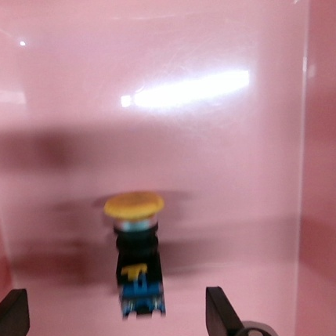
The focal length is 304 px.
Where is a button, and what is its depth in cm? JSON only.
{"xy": [135, 255], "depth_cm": 18.2}
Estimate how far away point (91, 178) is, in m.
0.20
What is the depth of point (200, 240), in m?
0.21
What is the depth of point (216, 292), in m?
0.15
